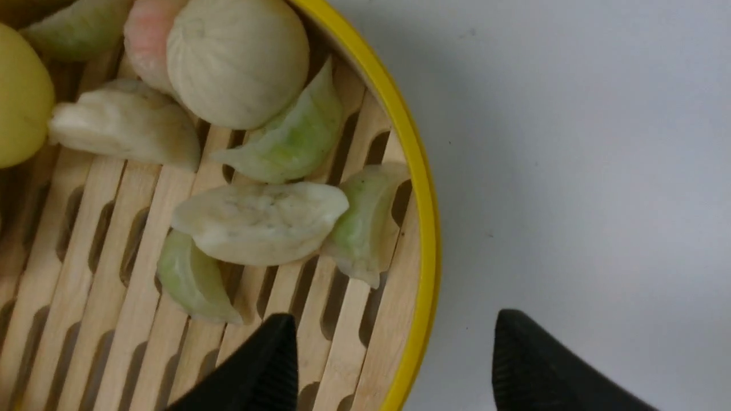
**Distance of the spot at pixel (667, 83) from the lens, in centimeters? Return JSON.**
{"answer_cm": 23.1}

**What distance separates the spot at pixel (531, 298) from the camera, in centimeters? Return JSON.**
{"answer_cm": 23.5}

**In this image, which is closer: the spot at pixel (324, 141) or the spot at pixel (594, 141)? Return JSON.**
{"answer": "spot at pixel (324, 141)"}

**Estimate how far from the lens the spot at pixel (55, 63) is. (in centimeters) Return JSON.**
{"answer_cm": 21.9}

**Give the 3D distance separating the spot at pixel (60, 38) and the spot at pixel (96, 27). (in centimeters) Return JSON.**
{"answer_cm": 1.4}

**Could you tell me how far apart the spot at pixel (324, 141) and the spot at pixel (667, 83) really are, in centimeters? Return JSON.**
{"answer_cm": 15.6}

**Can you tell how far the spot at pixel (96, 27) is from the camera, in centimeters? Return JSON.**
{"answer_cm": 20.6}

